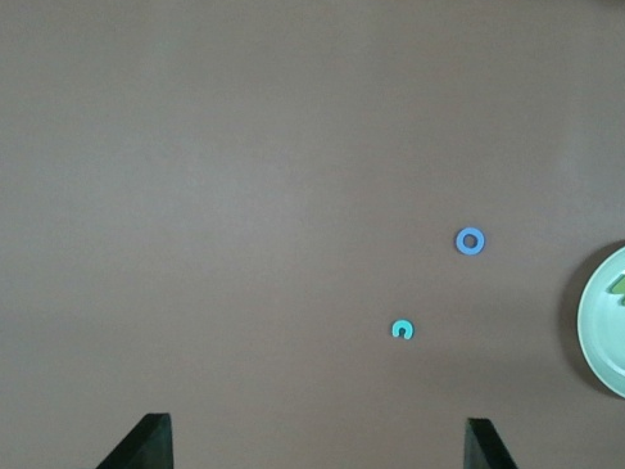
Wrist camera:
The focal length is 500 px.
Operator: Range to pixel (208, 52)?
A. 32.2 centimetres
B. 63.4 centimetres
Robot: B
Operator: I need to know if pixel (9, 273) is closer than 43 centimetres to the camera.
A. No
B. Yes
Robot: A
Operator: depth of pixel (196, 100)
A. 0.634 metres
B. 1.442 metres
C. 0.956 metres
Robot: A
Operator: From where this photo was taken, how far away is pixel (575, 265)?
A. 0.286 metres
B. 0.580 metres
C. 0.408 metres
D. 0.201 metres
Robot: B
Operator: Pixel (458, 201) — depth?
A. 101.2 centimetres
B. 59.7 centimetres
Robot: B
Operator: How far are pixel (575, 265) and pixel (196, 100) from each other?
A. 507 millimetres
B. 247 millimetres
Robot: A
